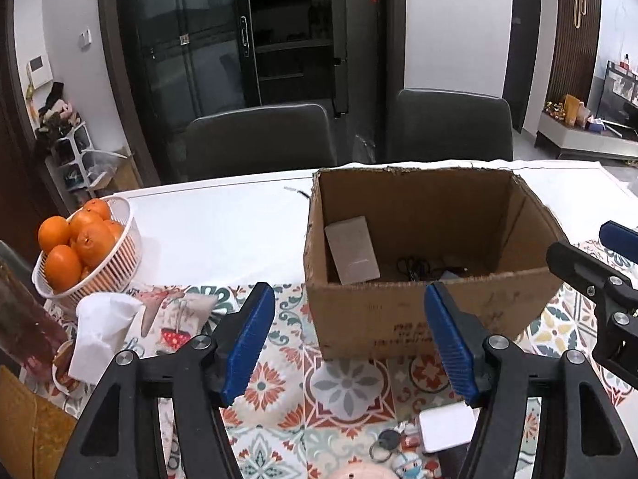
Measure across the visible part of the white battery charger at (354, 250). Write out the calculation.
Physical size ~ 4.7 cm
Opposite edges: (332, 257), (372, 246)
Size in pixels = sqrt((372 - 332)**2 + (257 - 246)**2) = 41 px
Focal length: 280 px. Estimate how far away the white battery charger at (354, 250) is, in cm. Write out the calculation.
Distance = focal length * physical size / size in pixels = 280 * 4.7 / 41 = 32.1 cm
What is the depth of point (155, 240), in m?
0.428
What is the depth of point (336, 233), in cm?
31.7
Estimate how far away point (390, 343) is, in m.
0.243
